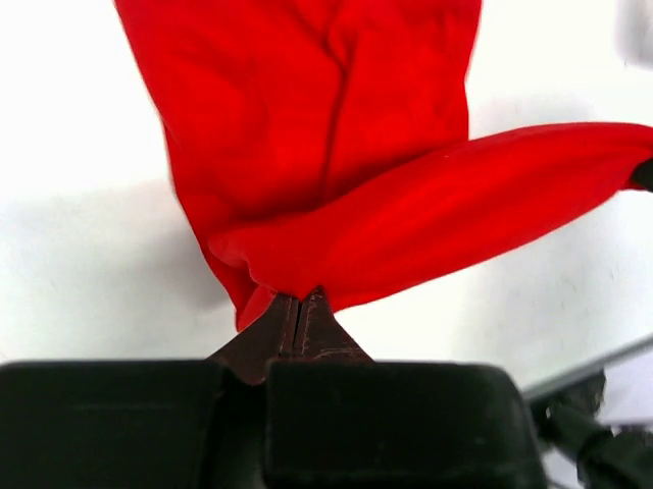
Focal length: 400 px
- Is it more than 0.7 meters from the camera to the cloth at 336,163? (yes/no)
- No
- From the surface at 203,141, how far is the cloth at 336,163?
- 0.097 meters
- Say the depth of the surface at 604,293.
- 0.503 meters
